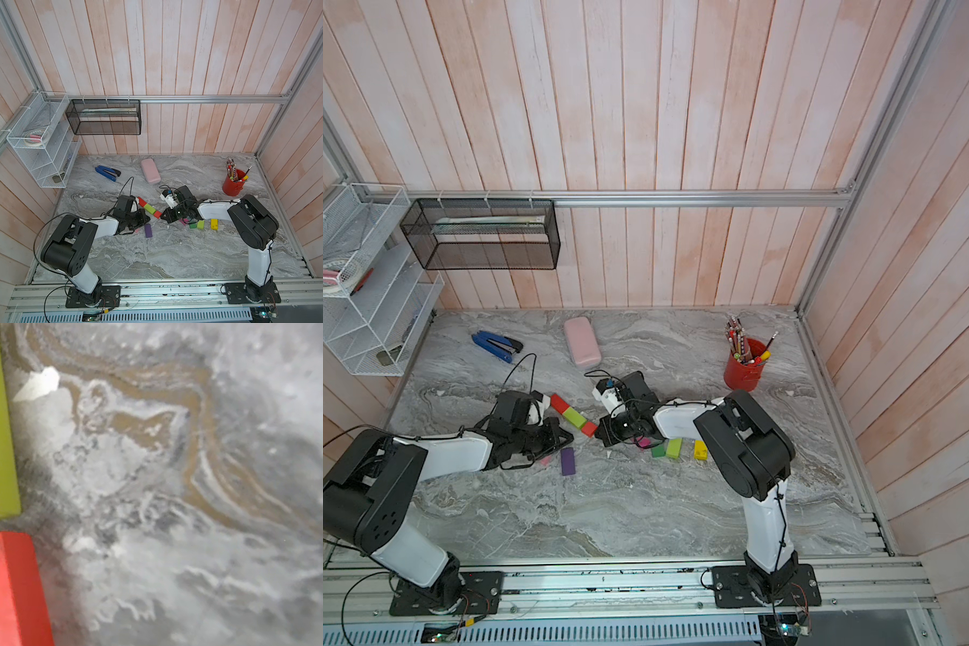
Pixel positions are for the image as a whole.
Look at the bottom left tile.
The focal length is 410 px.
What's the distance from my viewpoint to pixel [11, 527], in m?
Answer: About 0.098 m from the camera.
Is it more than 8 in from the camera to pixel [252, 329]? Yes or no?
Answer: No.
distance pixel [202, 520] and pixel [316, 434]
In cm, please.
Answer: Estimated: 2.4 cm.
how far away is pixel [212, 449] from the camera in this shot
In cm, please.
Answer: Estimated at 9.3 cm.
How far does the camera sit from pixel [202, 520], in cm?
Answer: Roughly 9.1 cm from the viewpoint.
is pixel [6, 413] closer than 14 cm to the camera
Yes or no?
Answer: Yes.
